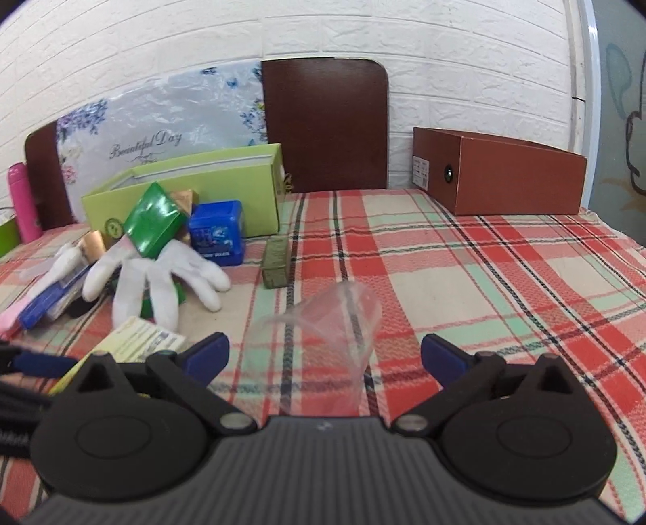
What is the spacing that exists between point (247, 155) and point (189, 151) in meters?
0.124

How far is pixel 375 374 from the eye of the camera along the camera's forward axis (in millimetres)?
180

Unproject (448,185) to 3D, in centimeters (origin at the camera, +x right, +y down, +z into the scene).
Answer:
(17.7, -11.0, 39.2)

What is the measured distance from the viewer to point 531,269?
0.278 meters

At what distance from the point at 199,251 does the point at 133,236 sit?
0.258 feet

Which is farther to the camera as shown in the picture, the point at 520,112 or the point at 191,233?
the point at 520,112

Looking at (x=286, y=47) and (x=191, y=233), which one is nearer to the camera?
(x=191, y=233)

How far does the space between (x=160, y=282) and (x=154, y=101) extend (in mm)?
406

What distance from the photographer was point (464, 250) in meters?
0.314

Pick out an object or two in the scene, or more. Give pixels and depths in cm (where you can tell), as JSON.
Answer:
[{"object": "pink bottle", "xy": [22, 202]}, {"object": "floral panel", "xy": [162, 137], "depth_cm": 46.0}, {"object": "clear plastic cup", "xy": [327, 327]}, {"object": "brown box", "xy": [497, 178], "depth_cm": 35.9}]

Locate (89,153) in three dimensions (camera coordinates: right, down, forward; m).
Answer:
(-0.488, -0.227, 0.450)

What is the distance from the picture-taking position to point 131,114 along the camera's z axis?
429 millimetres

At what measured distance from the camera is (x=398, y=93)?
47.2 centimetres

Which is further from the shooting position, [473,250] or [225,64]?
[225,64]

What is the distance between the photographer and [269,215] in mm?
352

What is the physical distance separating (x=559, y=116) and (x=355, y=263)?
646 mm

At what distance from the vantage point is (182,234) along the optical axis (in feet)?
0.978

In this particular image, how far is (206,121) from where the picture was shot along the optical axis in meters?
0.455
